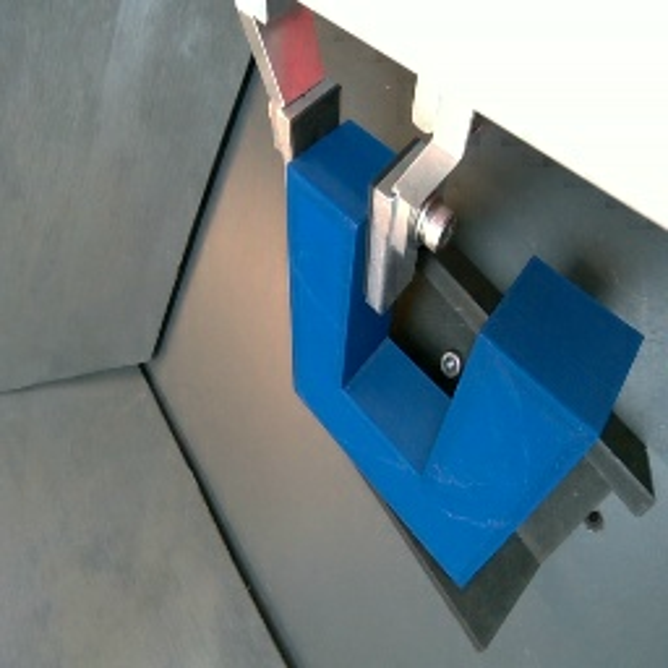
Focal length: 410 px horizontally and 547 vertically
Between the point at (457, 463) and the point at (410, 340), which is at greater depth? The point at (410, 340)
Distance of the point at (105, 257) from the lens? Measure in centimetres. Approx. 31.5 cm
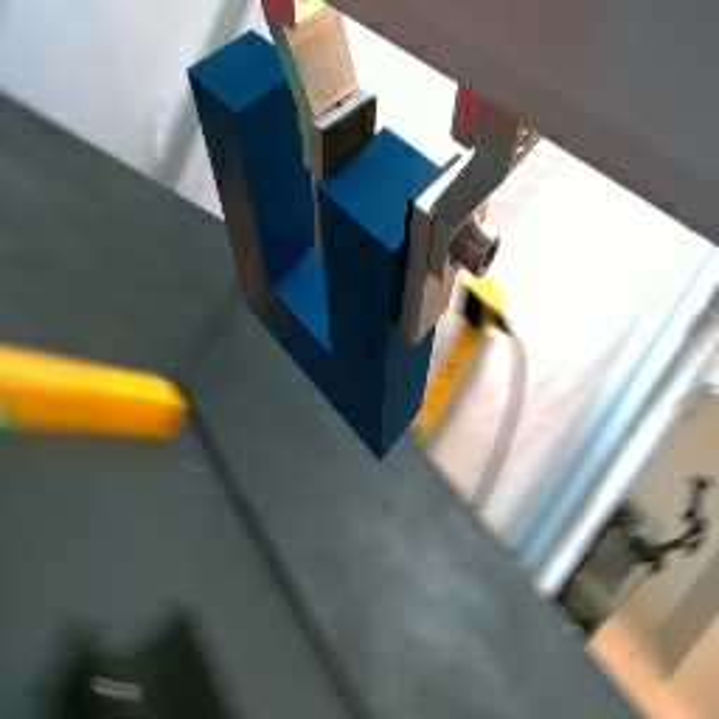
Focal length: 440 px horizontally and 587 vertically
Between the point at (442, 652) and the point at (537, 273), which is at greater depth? The point at (537, 273)
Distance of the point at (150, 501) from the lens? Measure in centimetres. Approx. 43.5 cm
